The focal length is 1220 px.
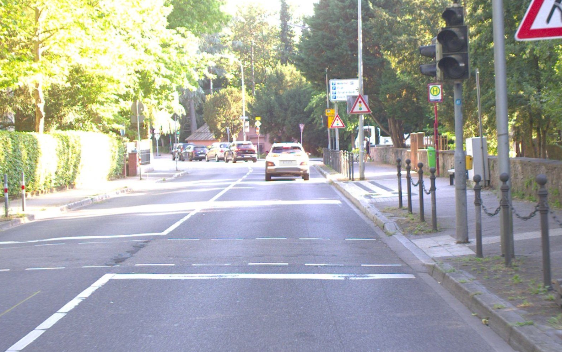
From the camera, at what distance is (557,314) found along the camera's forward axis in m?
10.1

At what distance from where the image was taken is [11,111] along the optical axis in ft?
171

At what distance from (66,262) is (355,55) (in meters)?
56.9

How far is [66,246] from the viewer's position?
760 inches

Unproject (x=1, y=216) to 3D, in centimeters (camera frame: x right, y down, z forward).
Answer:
(-629, 91, 2740)

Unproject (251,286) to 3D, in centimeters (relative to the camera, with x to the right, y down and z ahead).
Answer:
(-32, 120, 1334)

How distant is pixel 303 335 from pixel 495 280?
3393mm

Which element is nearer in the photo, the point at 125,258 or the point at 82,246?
the point at 125,258

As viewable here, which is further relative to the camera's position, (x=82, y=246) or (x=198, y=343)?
(x=82, y=246)

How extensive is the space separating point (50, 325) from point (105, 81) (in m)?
45.6

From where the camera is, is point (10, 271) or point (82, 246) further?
point (82, 246)

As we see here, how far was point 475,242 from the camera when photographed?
17143 mm

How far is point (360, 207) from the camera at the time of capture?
29.8 metres

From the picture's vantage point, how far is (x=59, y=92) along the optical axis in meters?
53.4

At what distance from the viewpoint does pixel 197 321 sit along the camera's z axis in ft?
35.1

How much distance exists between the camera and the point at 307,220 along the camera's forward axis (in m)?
24.6

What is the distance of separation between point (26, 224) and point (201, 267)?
38.7 feet

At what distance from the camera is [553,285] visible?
10.7m

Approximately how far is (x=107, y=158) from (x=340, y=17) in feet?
91.5

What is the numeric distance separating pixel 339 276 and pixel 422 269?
1.27m

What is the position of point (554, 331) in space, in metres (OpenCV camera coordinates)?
(2.08, 1.18, 9.28)

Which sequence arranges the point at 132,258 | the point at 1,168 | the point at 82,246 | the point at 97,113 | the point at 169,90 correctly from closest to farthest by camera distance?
the point at 132,258 < the point at 82,246 < the point at 1,168 < the point at 97,113 < the point at 169,90

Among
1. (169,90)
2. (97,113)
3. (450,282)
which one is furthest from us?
(169,90)
